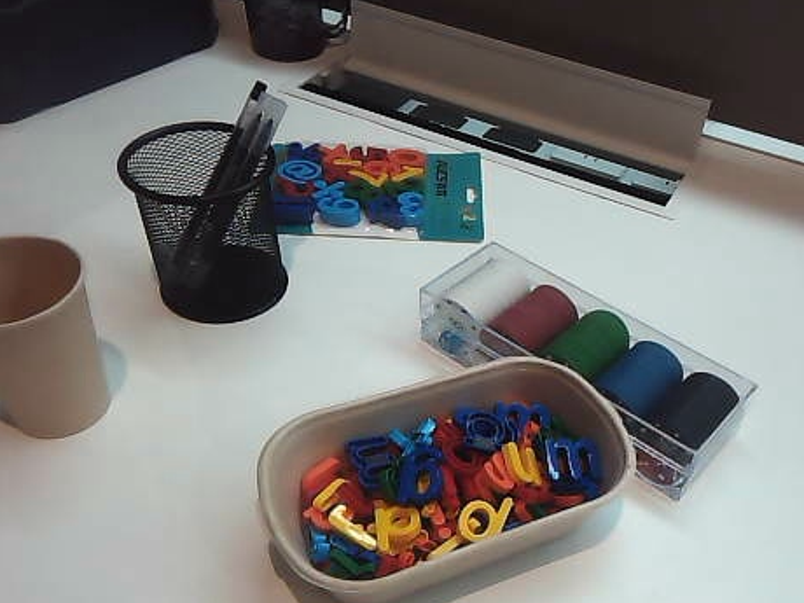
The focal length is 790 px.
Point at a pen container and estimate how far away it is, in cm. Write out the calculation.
Location: (212, 242)
Opposite edges: (183, 124), (247, 317)
Size in pixels = sqrt((247 - 183)^2 + (317 - 124)^2) = 203 px
True size ≈ 12.7 cm
Distance = focal length * true size / size in pixels = 790 * 12.7 / 203 = 49.4 cm
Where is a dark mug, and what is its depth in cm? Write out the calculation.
Location: (291, 32)
Opposite edges: (247, 20), (348, 20)
Size in pixels = 348 - 247 = 101 px
True size ≈ 10.6 cm
Distance = focal length * true size / size in pixels = 790 * 10.6 / 101 = 82.9 cm
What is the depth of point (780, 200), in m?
0.698
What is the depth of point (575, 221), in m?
0.650
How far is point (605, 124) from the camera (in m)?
0.747
